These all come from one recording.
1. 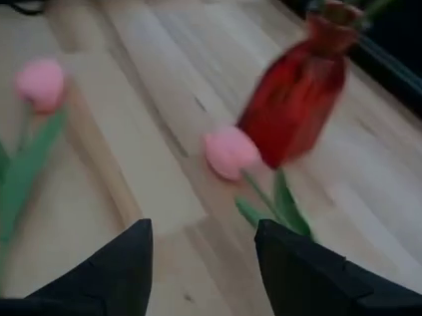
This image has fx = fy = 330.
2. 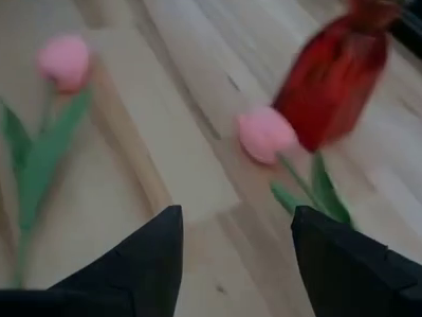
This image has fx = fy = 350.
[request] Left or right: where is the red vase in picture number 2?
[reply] right
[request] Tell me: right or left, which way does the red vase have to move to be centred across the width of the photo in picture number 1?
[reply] left
